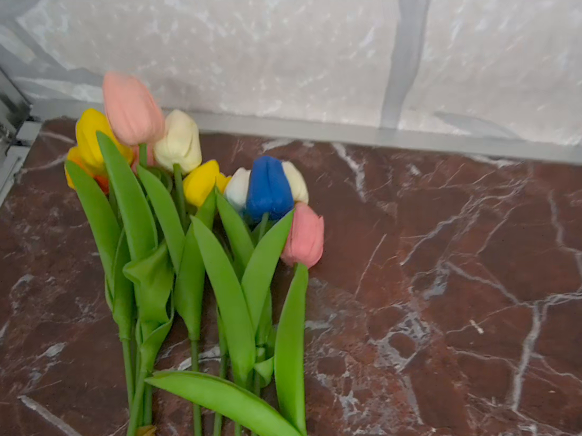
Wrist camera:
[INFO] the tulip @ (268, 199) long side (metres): 0.042
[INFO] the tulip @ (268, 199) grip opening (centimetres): 2.9
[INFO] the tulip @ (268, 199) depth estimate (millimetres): 248
